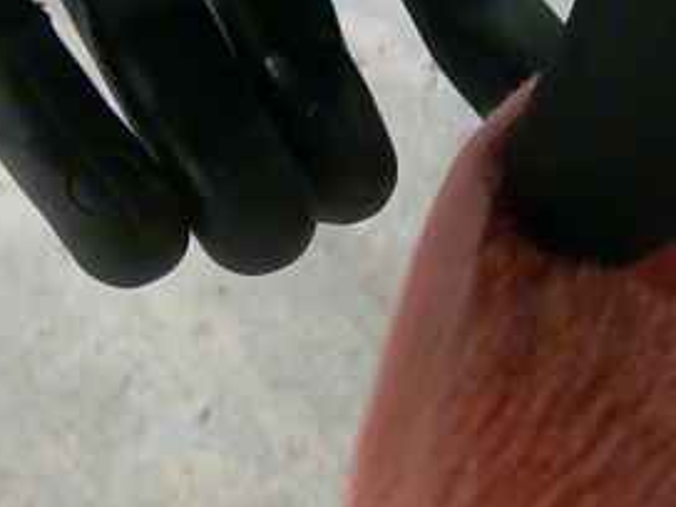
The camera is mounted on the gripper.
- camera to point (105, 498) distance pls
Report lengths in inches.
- I'd say 25.9 inches.
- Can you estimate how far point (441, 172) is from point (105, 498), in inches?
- Roughly 13.7 inches in a straight line.
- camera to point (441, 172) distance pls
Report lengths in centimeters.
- That's 76.8 centimeters.
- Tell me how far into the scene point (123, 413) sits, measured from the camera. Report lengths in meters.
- 0.675 meters from the camera.
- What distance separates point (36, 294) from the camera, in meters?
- Maybe 0.687 meters.
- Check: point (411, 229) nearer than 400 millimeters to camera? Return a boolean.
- false
